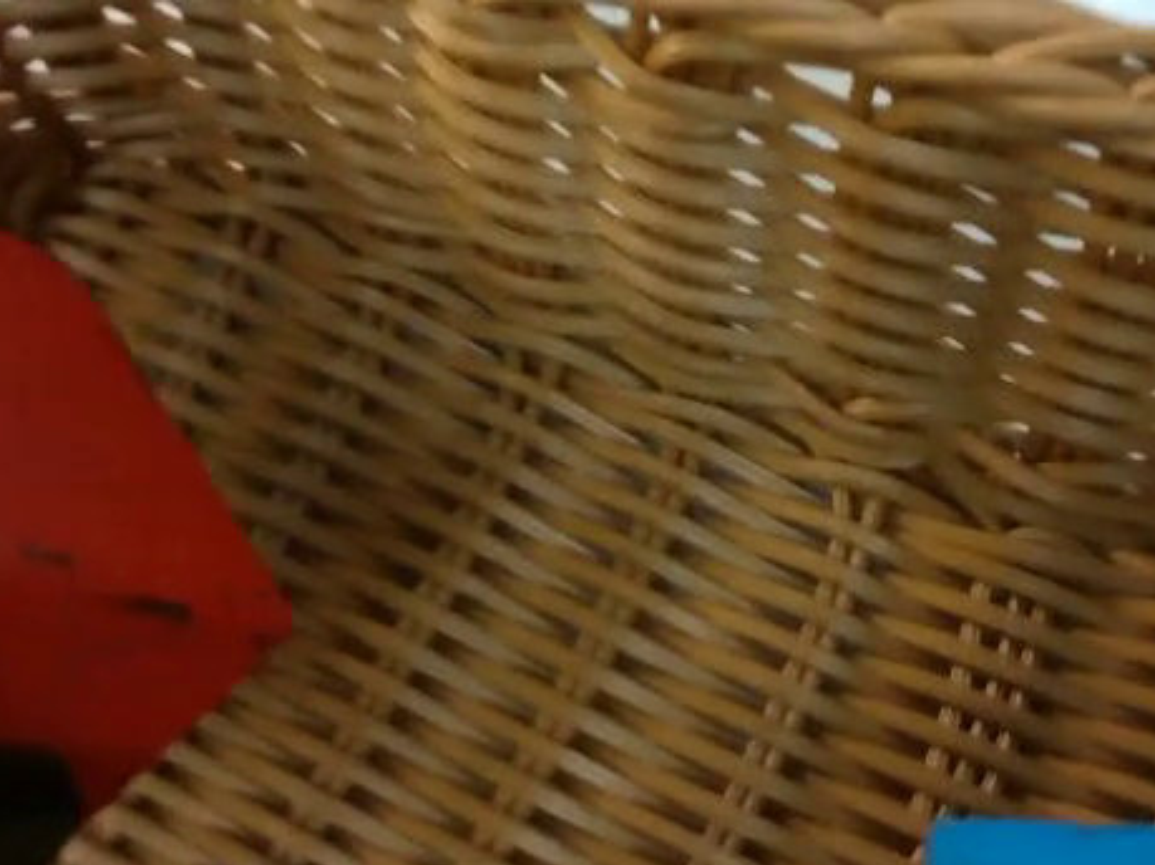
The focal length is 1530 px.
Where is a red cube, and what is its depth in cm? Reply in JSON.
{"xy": [31, 564], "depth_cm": 12.4}
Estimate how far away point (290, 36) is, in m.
0.193
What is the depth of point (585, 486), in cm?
20.2
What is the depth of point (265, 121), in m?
0.207
